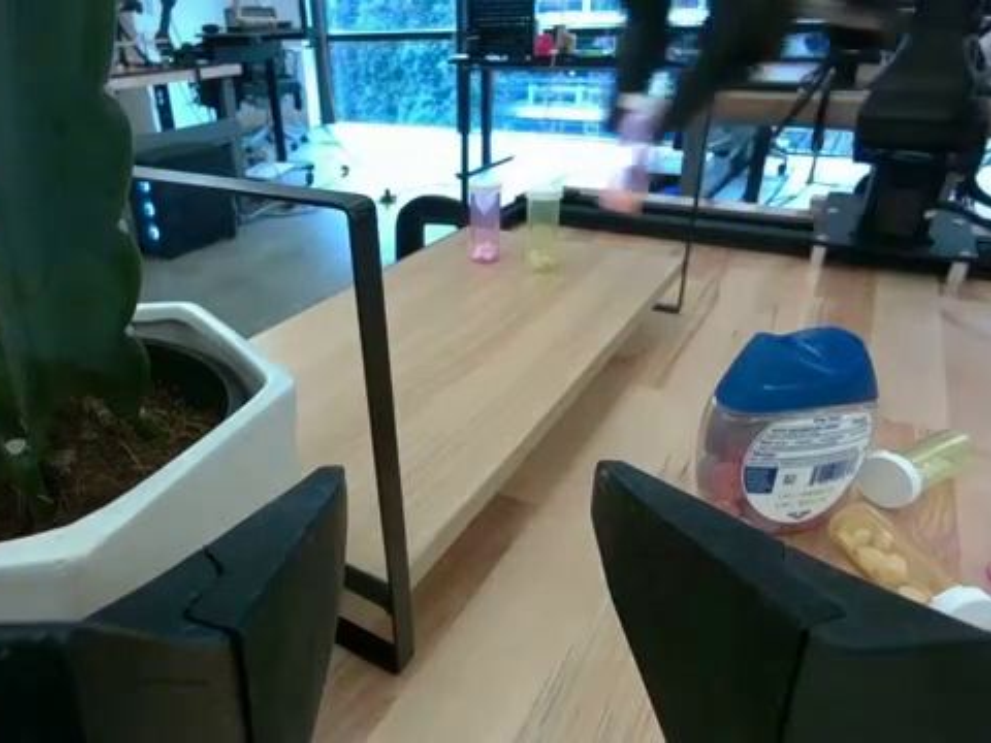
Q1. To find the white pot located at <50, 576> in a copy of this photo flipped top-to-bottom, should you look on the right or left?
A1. Left

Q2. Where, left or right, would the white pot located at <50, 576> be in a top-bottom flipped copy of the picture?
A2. Left

